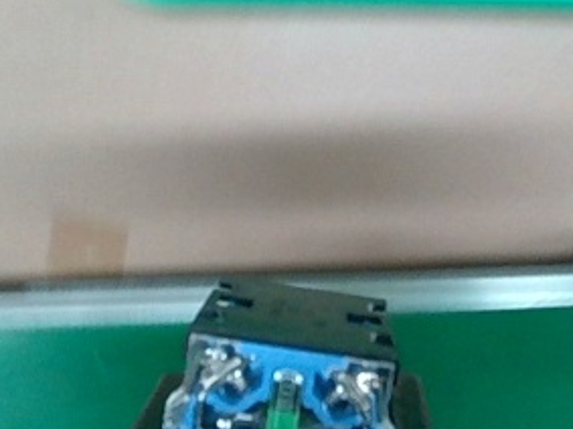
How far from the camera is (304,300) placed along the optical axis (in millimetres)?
149

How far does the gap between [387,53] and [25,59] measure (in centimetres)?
13.3

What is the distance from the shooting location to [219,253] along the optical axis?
0.30 m

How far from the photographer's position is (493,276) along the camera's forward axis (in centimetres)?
23.7

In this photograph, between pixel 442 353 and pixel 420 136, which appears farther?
pixel 420 136

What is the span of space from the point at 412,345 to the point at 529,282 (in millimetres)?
39

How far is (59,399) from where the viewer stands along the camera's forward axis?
0.784 ft

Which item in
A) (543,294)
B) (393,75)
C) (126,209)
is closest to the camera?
(543,294)

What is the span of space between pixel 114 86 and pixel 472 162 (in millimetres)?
134

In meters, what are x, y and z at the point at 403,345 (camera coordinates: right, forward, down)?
(0.033, 0.223, 0.036)

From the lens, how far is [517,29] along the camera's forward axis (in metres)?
0.27

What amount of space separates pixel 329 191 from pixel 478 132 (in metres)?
0.06

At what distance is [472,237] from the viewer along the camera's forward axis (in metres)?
0.29

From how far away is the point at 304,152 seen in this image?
0.29 meters

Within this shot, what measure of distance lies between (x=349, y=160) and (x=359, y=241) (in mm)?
31

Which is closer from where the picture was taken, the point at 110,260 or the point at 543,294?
the point at 543,294

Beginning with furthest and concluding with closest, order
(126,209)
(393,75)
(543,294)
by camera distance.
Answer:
(126,209)
(393,75)
(543,294)

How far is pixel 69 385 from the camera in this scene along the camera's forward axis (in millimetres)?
238

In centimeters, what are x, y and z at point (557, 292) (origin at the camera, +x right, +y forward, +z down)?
(7.7, 22.0, 2.2)

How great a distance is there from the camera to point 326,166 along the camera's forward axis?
0.939 ft

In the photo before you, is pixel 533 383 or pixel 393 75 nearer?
pixel 533 383

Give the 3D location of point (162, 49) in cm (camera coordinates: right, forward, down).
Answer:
(-4.4, 28.4, -6.0)

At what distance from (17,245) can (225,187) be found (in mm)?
84
